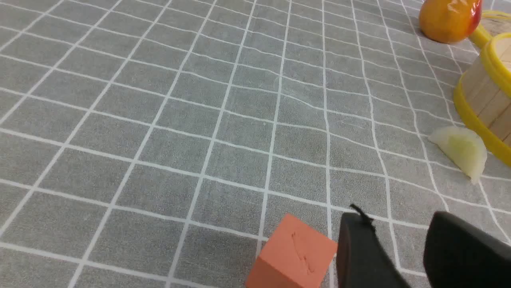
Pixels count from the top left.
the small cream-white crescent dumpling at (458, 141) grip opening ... 3.3 centimetres.
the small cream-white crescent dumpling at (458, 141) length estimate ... 5.5 centimetres.
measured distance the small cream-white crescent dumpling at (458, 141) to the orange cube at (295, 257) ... 23.6 centimetres.
